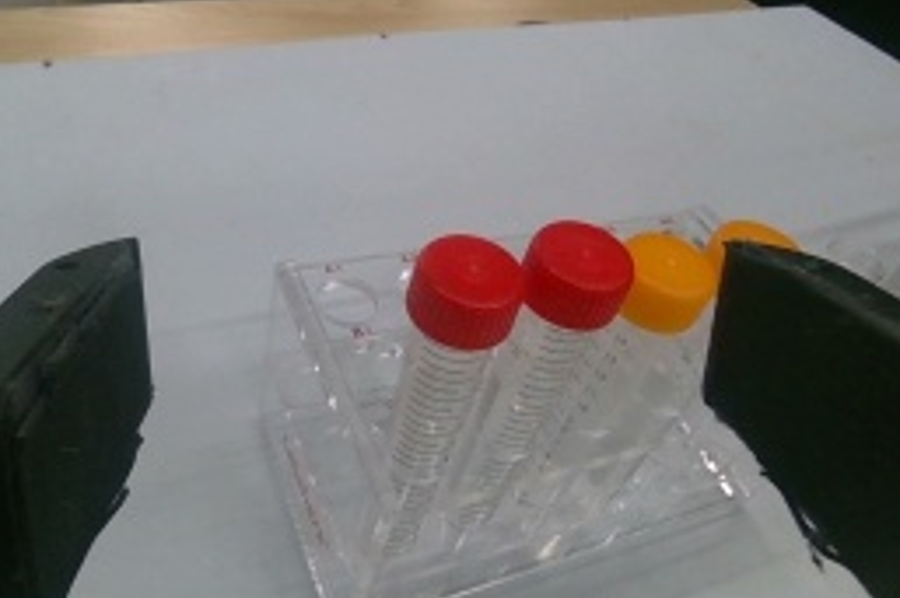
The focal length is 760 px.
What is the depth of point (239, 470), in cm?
24.3
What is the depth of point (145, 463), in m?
0.240
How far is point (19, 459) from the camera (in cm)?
6.6
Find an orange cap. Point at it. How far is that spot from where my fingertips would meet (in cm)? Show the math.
Where the fingertips would meet: pixel (419, 316), depth ≈ 11.2 cm
Orange cap: pixel (674, 292), depth ≈ 15.4 cm
Ahead = object depth − fingertip depth = 15.4 − 11.2 = 4.2 cm
Right of the fingertips ≈ 5.6 cm
Down from the fingertips ≈ -0.2 cm
Straight-line distance = √(ahead² + right² + down²) = √(4.2² + 5.6² + (-0.2)²) = 7.0 cm
